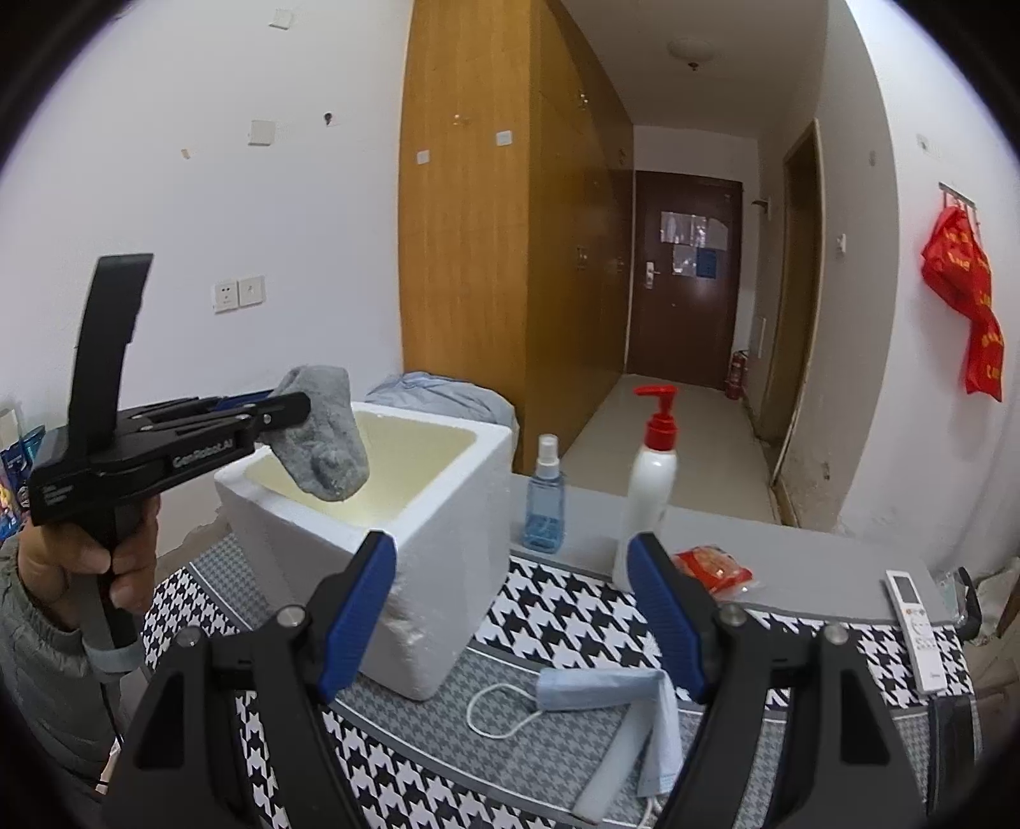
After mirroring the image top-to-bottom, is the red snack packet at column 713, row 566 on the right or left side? right
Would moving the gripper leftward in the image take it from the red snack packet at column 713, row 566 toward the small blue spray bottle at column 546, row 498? yes
